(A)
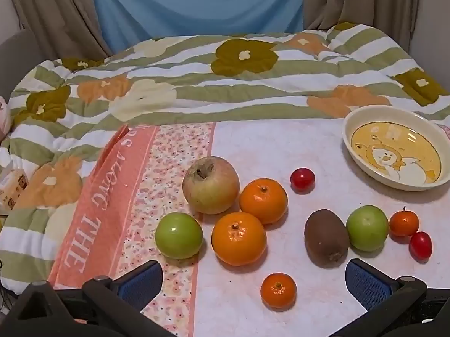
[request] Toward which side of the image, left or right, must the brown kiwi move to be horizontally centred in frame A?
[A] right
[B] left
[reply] B
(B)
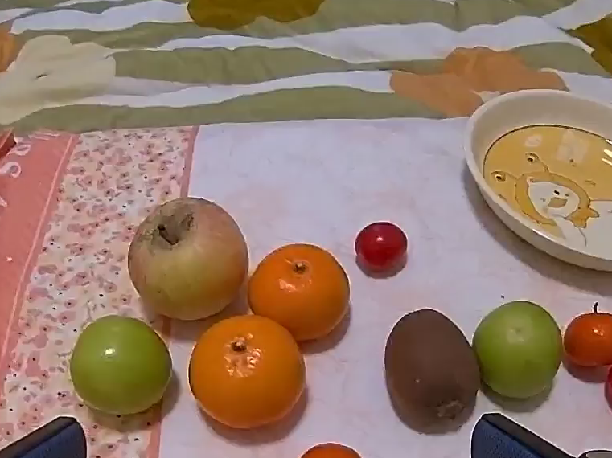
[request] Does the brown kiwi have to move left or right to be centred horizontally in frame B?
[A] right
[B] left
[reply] B
